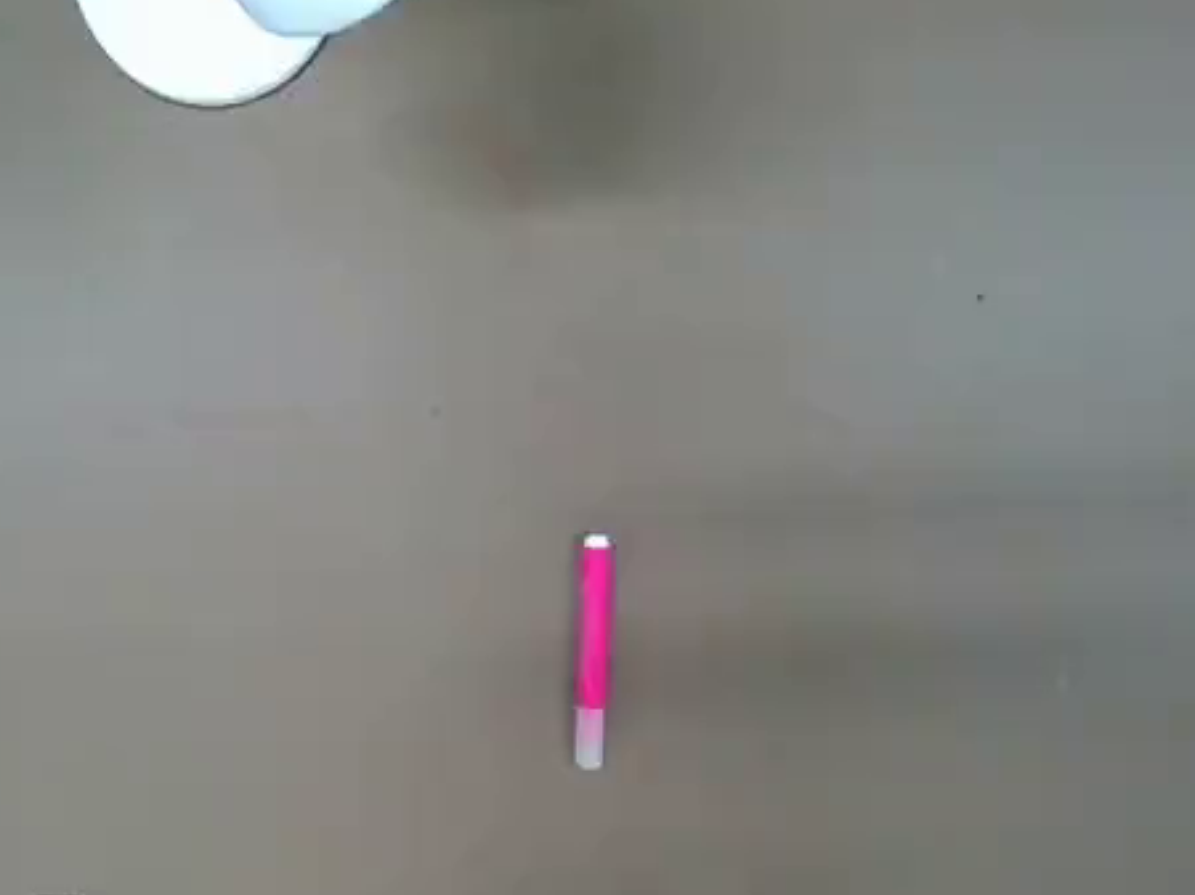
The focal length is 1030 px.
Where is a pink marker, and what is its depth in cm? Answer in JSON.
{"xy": [593, 651], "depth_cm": 57.8}
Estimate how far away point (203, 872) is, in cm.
61.0
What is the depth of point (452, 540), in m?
0.576
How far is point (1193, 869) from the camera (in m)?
0.601
